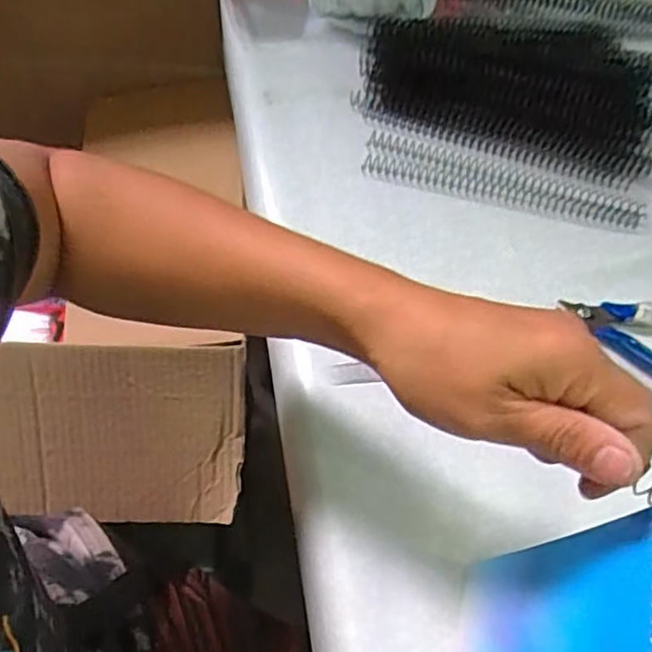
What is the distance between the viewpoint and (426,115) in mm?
550

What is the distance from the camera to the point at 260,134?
0.531 m

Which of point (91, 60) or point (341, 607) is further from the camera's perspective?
point (91, 60)

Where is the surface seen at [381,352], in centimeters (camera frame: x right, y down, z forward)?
(2.2, 1.4, 26.7)

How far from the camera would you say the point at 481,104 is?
0.544 meters

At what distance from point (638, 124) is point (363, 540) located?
409 millimetres

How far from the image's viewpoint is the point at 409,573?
13.57 inches

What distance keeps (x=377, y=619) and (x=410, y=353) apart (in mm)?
165

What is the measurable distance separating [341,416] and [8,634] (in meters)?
0.224

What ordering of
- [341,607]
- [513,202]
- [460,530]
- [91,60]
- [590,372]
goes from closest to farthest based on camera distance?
[590,372], [341,607], [460,530], [513,202], [91,60]

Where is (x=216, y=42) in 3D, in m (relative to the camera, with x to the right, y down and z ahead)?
(-0.113, -0.267, 0.694)

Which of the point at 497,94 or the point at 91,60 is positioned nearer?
the point at 497,94

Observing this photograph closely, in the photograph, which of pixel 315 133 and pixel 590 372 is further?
pixel 315 133

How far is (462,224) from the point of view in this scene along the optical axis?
0.505 m

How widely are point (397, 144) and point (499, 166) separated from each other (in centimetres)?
8.0

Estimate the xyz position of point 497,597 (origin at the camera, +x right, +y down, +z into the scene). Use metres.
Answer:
(0.090, 0.146, 0.320)

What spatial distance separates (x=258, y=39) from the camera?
579 mm

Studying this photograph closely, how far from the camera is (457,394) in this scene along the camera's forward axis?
0.817 feet

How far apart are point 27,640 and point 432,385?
8.23 inches

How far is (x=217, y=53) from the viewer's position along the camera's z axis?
70.4 cm

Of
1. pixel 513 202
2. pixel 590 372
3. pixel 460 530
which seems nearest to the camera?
pixel 590 372

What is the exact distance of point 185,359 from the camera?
549mm

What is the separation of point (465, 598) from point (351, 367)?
5.82 inches
